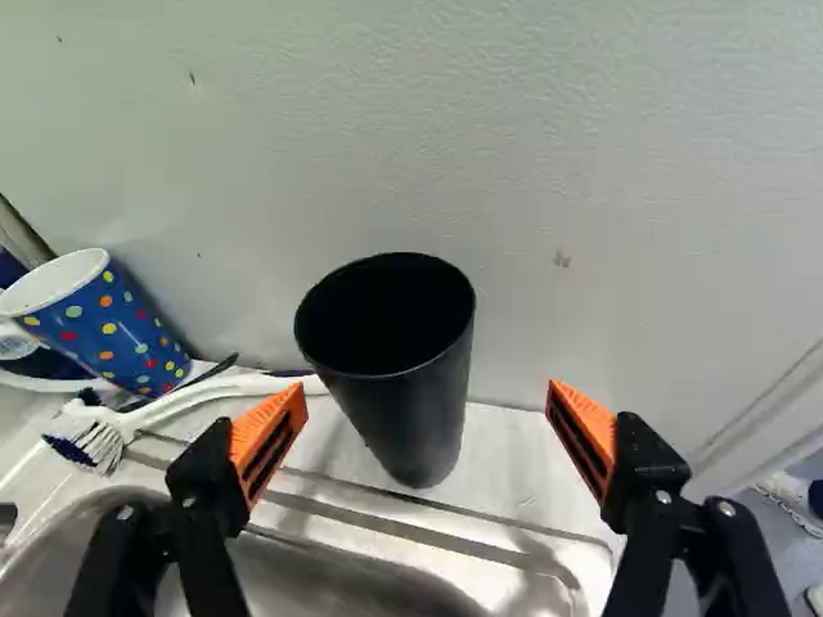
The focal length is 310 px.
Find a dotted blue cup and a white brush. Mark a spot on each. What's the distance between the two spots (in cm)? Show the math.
Dotted blue cup: pixel (79, 302), depth ≈ 23.6 cm
White brush: pixel (90, 436), depth ≈ 24.7 cm
Gap across the image ≈ 11.1 cm
Depth gap = 24.7 − 23.6 = 1.1 cm
Total distance = √(gap across the image² + depth gap²) = √(11.1² + 1.1²) = 11.2 cm
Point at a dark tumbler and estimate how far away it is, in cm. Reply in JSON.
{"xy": [383, 324], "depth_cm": 19.4}
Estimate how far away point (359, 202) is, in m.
0.178
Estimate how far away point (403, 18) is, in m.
0.119
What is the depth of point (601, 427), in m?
0.135
